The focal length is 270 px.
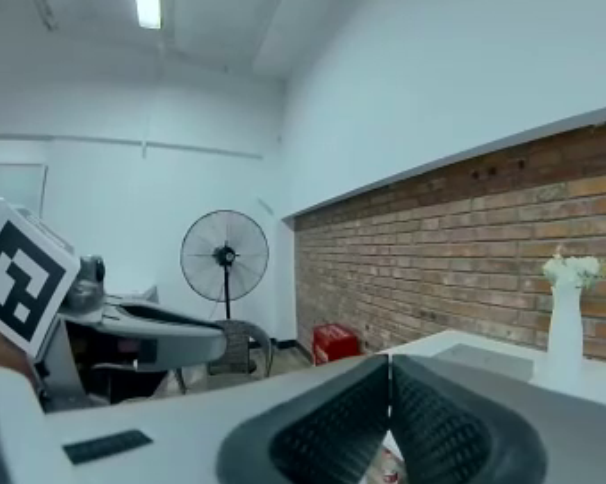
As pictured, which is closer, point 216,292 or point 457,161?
point 457,161

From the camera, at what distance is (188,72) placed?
9.006 ft

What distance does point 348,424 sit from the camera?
89mm

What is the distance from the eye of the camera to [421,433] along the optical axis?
0.273 feet

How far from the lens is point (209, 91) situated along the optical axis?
281.5 cm

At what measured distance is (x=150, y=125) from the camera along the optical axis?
2.667 m

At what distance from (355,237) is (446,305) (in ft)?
2.632

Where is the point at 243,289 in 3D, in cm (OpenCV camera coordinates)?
(-51.6, 40.2, 241.3)

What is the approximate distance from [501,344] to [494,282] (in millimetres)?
217

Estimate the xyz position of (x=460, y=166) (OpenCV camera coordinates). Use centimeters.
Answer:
(59.2, -29.2, 88.0)

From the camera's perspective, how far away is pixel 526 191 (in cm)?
62.6

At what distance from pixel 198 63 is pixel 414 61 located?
279.1cm

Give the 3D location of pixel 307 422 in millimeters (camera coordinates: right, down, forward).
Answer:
(-2, 53, 75)

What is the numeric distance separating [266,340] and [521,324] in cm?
123.9

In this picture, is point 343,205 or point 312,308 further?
point 312,308

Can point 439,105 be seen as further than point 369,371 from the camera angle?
Yes

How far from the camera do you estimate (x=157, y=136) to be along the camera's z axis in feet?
8.823

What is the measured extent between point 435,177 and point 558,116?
60.4 cm

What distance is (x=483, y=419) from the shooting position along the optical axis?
0.183 ft

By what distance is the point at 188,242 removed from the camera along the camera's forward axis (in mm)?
2300

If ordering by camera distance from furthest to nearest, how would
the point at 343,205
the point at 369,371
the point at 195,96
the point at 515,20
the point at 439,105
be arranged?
the point at 195,96, the point at 343,205, the point at 439,105, the point at 515,20, the point at 369,371

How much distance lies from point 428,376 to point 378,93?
54.48 inches

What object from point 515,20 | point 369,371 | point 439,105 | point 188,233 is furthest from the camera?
point 188,233
